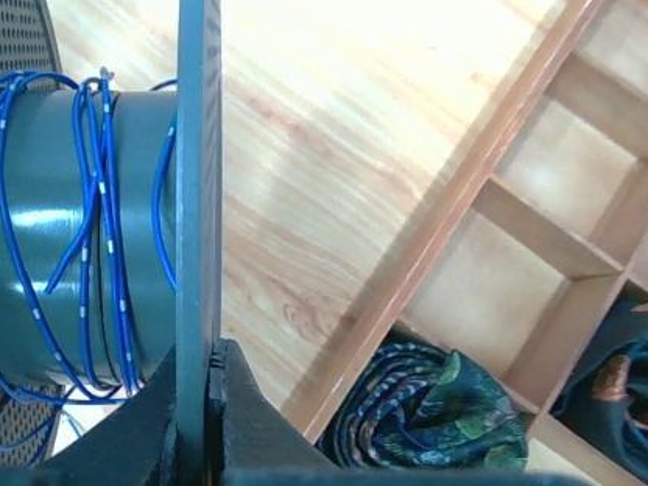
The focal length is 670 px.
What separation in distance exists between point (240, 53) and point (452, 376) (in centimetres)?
21.2

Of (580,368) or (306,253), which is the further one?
(306,253)

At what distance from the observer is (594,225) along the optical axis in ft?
1.318

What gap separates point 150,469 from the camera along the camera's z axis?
0.074 metres

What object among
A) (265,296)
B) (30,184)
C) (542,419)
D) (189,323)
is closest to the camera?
(189,323)

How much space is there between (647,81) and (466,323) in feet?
0.605

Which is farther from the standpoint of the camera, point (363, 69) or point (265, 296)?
point (363, 69)

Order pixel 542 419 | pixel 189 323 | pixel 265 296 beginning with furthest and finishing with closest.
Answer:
pixel 265 296, pixel 542 419, pixel 189 323

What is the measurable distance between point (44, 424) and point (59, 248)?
0.253ft

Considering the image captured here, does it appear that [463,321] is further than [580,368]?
Yes

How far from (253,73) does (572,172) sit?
0.191m

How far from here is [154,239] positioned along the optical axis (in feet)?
0.460

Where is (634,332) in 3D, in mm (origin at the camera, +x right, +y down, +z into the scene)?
(137, 40, 316)

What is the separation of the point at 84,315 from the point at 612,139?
1.157ft

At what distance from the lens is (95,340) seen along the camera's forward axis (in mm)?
149

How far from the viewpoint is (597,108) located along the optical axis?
0.395 m

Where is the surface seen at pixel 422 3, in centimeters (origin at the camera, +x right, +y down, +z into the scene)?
(5.6, -14.0, 41.0)

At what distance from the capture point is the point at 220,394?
104 millimetres

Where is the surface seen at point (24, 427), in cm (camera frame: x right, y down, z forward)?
(-8.5, 5.3, 18.0)

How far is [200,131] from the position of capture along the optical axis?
0.094 metres

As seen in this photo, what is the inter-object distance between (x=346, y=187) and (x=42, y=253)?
0.252 metres

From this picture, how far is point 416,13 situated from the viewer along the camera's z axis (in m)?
0.408

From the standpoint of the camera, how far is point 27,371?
15.3 cm
